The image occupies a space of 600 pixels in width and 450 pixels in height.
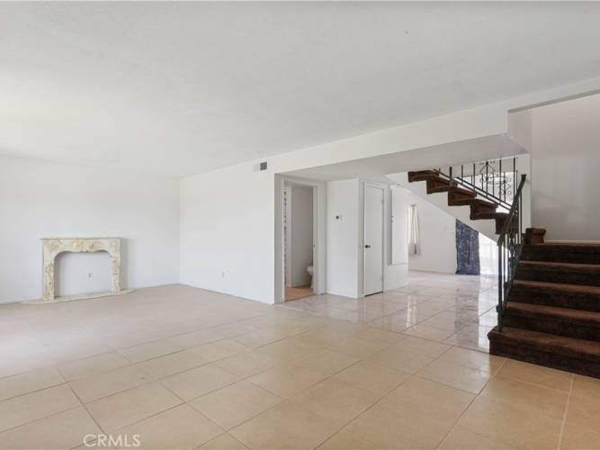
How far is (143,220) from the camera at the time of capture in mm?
7608

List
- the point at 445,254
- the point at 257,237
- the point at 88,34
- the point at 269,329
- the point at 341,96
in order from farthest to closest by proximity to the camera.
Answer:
the point at 445,254 → the point at 257,237 → the point at 269,329 → the point at 341,96 → the point at 88,34

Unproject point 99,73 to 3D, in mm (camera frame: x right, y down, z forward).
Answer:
(-1666, -1262, 2735)

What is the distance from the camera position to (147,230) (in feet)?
25.2

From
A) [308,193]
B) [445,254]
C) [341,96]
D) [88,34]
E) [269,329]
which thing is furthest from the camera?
[445,254]

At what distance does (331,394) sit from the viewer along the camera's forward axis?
2.53 meters

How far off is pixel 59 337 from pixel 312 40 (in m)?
4.40

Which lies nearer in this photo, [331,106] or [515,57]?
[515,57]

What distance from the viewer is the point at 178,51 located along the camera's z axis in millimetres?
2378

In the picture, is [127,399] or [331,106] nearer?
[127,399]

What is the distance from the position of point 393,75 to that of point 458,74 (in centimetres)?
53

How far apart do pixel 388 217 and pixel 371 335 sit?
11.3 feet

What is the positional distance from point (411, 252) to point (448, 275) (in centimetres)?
167

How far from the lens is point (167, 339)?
3926 mm

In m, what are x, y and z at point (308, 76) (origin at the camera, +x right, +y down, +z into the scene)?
(0.07, -1.26, 2.73)

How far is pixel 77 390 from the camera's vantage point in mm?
2690

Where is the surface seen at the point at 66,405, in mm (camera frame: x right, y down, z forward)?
(-1739, 1346, 2455)

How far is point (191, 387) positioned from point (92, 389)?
803mm

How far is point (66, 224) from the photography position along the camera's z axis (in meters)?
6.57

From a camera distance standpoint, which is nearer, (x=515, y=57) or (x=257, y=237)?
(x=515, y=57)

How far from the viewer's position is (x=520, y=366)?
119 inches

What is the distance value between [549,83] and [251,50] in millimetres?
2607

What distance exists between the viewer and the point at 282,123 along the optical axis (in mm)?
3962
